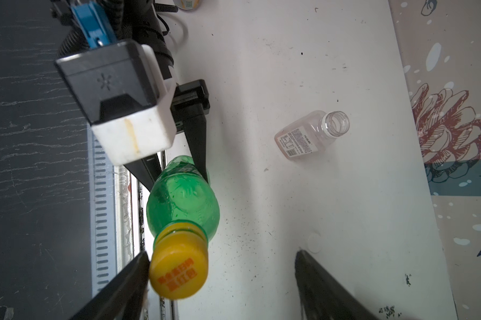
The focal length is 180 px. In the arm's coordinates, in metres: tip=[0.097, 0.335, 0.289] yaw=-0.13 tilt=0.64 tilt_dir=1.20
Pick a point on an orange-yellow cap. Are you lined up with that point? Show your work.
Orange-yellow cap: pixel (179, 272)
Spot straight below the gripper: (212, 234)
Error right in the picture: about -0.023 m
Error up in the picture: about -0.003 m
Picture right, in the arm's axes = (cos(yaw), sin(yaw)) = (cos(-0.13), sin(-0.13)) = (0.992, -0.130)
Picture up, in the arm's axes = (-sin(yaw), cos(yaw)) = (0.130, 0.992)
Move = error right * picture right + error up * picture up = -0.023 * (0.992, -0.130) + (-0.003) * (0.130, 0.992) = (-0.023, 0.000) m
Goal = tip + move = (0.097, 0.335) + (-0.023, 0.000) = (0.074, 0.335) m
Distance to move = sqrt((-0.023)^2 + 0.000^2) = 0.023 m
Lined up (within 0.02 m)? 0.023 >= 0.02, so no
